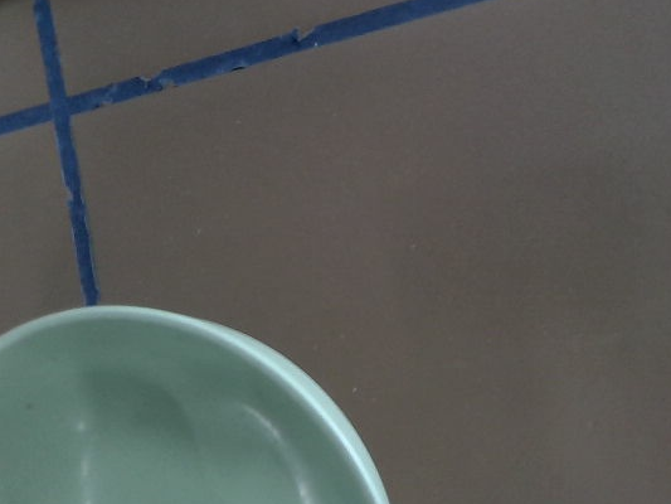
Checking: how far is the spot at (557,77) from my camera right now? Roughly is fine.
25 cm
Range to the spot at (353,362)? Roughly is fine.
27 cm
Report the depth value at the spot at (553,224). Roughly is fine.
25 cm
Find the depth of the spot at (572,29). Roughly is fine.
25 cm
